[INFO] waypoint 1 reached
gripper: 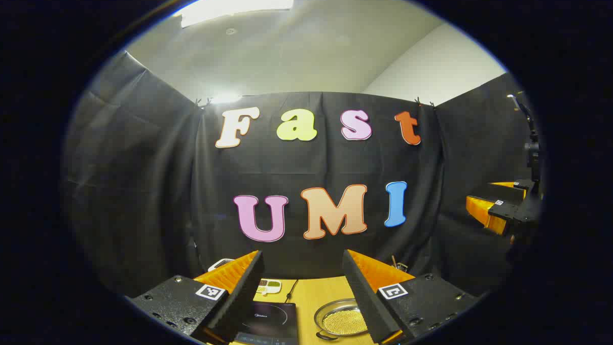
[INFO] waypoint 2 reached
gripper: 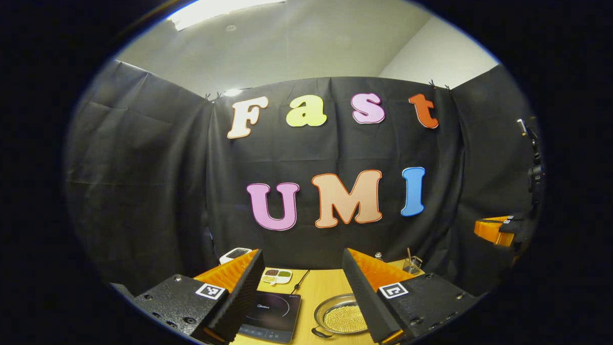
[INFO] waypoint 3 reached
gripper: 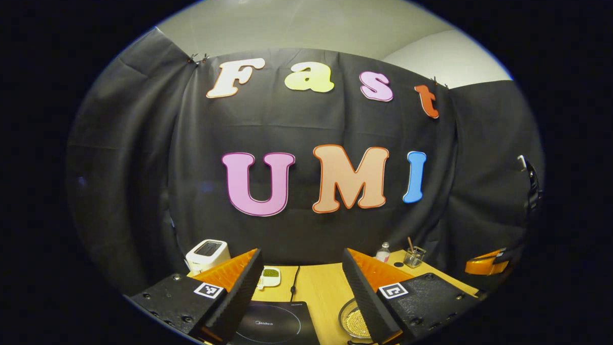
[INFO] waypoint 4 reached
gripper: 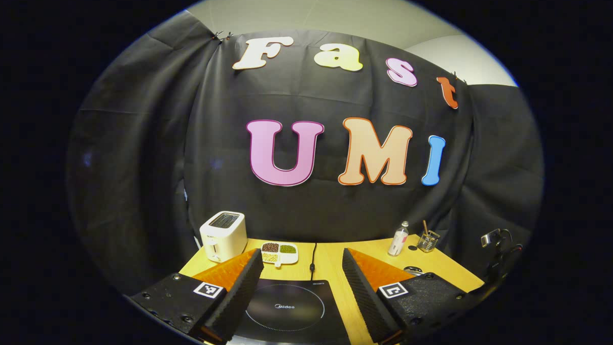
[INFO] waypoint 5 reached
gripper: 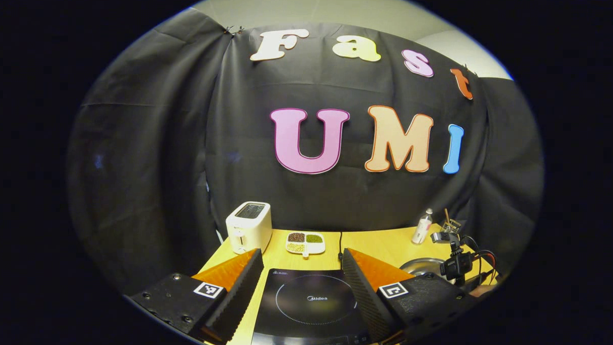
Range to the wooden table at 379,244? 57.9 cm
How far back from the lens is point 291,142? 62.6 cm
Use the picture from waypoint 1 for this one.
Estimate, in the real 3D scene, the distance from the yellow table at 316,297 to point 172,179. 105.4 cm
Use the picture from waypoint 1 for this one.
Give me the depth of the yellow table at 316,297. 55.9 cm
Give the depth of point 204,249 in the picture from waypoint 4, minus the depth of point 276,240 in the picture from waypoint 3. -23.1 cm
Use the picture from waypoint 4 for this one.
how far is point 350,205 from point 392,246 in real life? 28.7 cm
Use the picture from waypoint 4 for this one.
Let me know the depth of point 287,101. 59.5 cm
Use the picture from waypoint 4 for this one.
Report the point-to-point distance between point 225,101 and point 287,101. 28.3 cm
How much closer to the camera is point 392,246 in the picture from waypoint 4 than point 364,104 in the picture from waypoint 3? 8.5 cm
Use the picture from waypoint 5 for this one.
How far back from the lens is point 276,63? 55.6 cm
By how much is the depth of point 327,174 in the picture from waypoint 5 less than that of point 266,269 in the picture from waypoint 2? 13.0 cm
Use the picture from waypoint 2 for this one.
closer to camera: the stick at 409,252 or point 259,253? point 259,253
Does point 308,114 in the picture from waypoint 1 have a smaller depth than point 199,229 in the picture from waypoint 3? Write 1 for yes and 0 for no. 0
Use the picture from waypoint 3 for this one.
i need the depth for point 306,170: 64.0 cm
